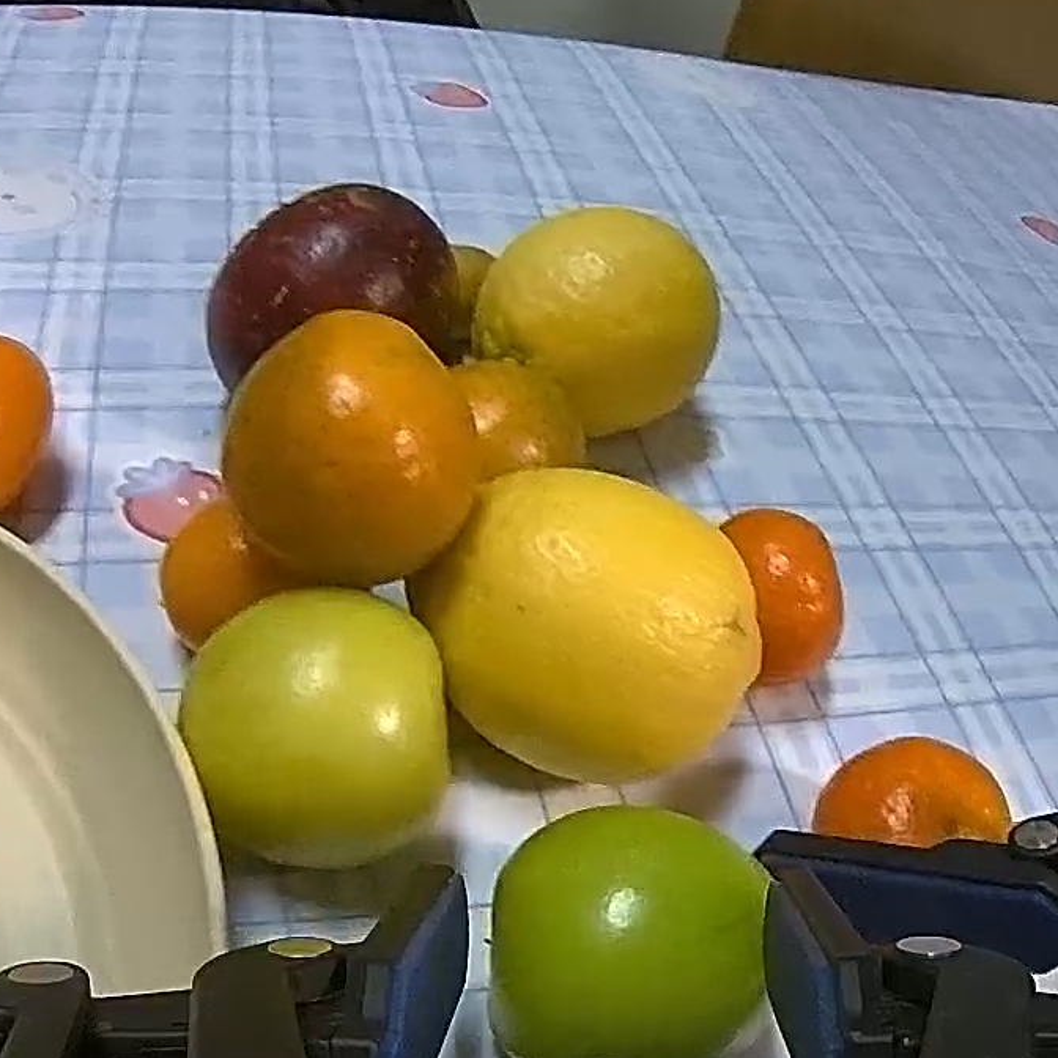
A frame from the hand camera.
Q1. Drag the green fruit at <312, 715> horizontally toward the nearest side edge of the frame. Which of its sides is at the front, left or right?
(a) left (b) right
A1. (a) left

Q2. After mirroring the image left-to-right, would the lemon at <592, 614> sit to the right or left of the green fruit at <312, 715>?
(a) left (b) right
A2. (a) left

